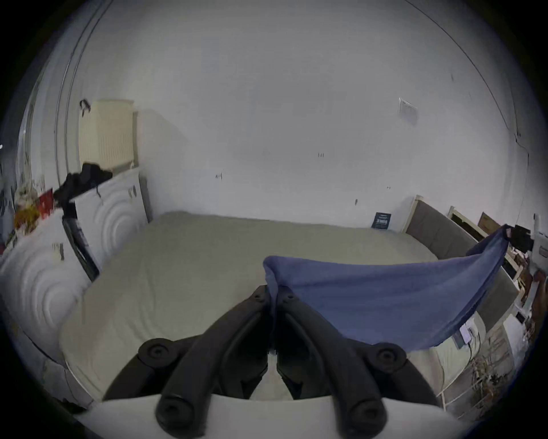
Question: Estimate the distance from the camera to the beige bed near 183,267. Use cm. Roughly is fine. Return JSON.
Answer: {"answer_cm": 61}

